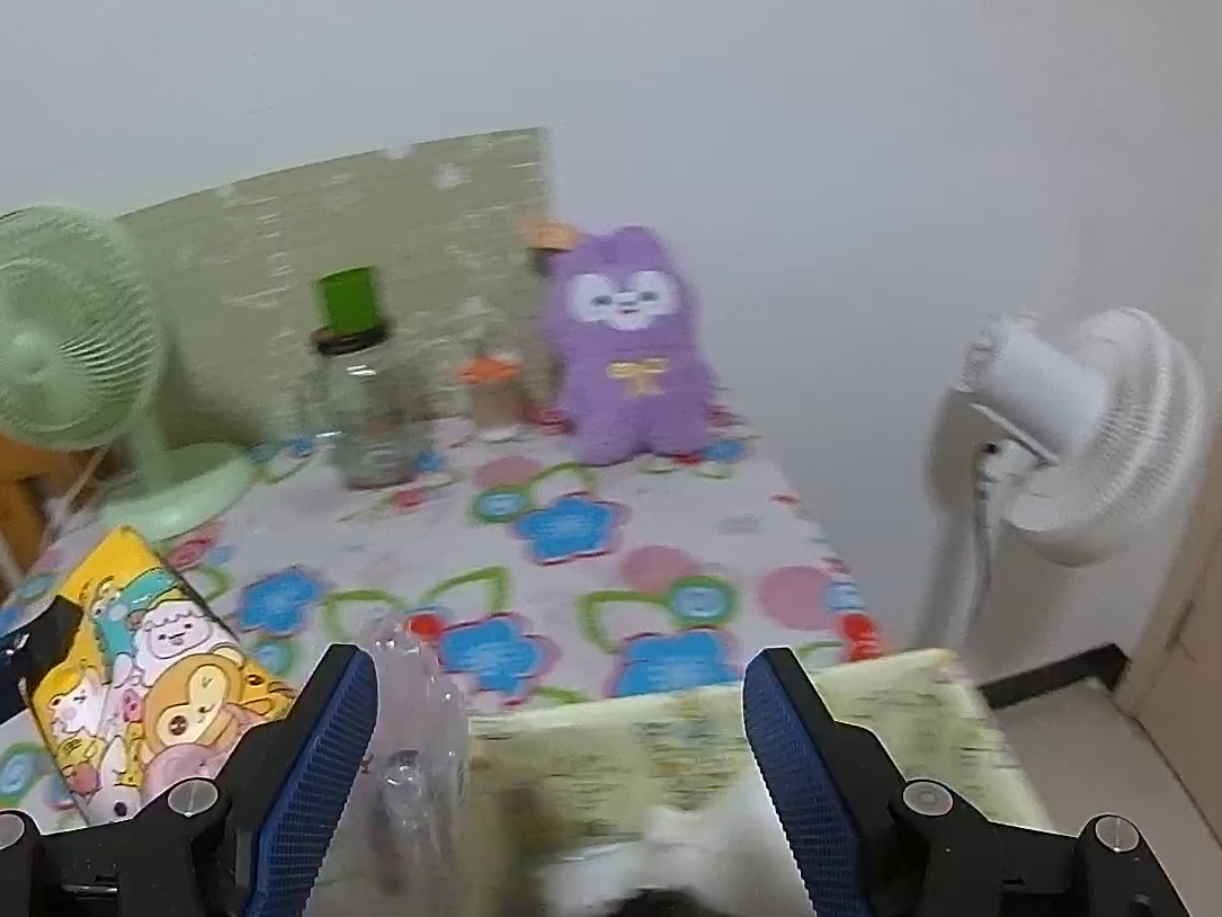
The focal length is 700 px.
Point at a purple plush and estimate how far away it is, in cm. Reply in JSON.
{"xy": [636, 384], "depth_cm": 56.5}
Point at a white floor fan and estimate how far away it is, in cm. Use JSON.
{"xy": [1100, 409], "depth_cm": 53.3}
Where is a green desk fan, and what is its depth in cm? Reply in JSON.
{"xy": [55, 328], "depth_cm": 41.5}
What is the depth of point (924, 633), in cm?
93.0
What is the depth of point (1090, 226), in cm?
63.2
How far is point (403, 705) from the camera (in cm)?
12.9
